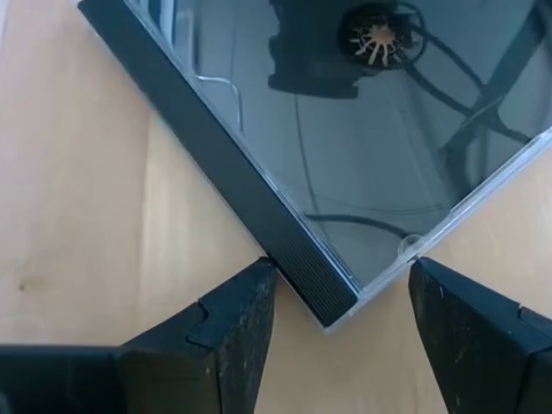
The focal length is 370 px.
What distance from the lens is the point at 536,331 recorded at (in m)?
0.059

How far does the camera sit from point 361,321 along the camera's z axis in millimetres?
110

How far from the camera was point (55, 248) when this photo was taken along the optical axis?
106 millimetres

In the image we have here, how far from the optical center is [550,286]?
109 mm

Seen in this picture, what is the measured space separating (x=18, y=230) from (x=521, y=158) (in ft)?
0.508

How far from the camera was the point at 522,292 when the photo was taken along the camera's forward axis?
0.355 ft

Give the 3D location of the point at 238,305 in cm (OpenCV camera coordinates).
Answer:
(-0.7, 2.0, 7.6)

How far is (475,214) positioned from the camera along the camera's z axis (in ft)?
0.381

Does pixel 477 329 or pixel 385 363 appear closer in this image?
pixel 477 329

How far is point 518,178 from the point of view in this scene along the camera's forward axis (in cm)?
11.7

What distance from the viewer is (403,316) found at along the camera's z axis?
4.28 inches

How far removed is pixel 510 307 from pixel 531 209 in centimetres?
6.1

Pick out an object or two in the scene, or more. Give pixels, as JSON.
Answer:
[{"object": "case", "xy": [365, 151]}]

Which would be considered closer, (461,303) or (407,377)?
(461,303)

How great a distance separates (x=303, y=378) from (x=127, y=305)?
0.172ft

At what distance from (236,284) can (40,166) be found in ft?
0.228

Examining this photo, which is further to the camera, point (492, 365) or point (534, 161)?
point (534, 161)

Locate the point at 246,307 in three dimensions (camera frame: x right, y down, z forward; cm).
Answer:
(-0.6, 2.0, 7.6)
